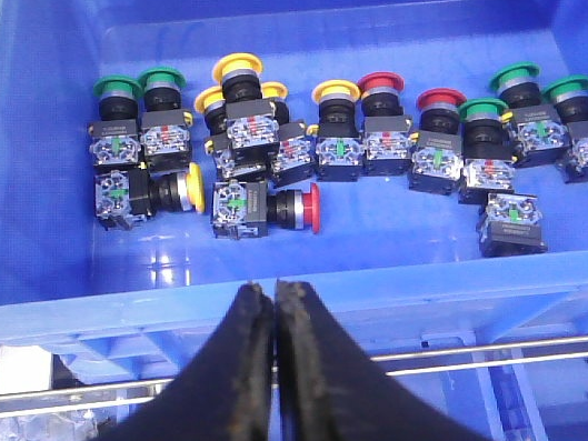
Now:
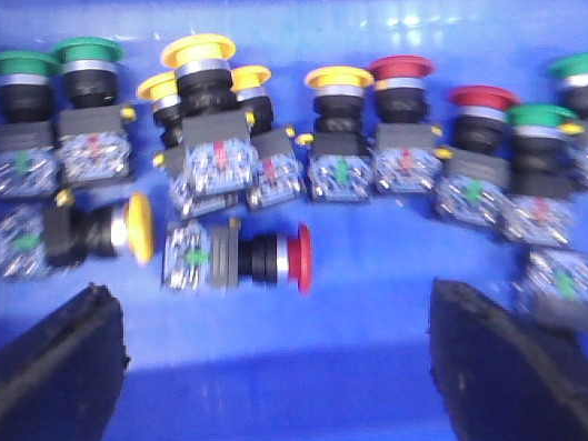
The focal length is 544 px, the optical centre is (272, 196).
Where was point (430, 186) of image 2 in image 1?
[405, 155]
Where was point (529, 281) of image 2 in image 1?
[487, 217]
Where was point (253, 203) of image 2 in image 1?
[277, 170]
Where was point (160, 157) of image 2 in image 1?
[210, 141]
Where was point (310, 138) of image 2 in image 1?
[316, 127]
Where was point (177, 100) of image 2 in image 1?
[222, 102]
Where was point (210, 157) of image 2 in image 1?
[245, 126]
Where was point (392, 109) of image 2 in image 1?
[375, 108]
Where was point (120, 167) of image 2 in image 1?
[183, 147]
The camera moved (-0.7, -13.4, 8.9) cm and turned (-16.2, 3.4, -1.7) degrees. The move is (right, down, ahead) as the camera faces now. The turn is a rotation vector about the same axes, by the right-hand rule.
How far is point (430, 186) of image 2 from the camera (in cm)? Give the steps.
In image 1: (405, 155)
Lens distortion: small
Without the rotation = (405, 155) rotated by (16.2, -3.4, 1.7) degrees = (382, -2)
Shift in y = -2 − 186 = -188 px
Pixels from centre = -2 − 196 = -198 px
Depth = (focal length × move down − pixels from centre × move ahead) / shift = (544 × (-13.4) − (-198) × 8.9) / (-188) = (-7289.6 − (-1762.2)) / (-188) = -5527.4 / (-188) = 29.4 cm
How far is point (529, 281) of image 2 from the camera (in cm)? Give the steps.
In image 1: (487, 217)
Lens distortion: small
Without the rotation = (487, 217) rotated by (16.2, -3.4, 1.7) degrees = (457, 68)
Shift in y = 68 − 281 = -213 px
Pixels from centre = 68 − 196 = -128 px
Depth = (focal length × move down − pixels from centre × move ahead) / shift = (544 × (-13.4) − (-128) × 8.9) / (-213) = (-7289.6 − (-1139.2)) / (-213) = -6150.4 / (-213) = 28.9 cm
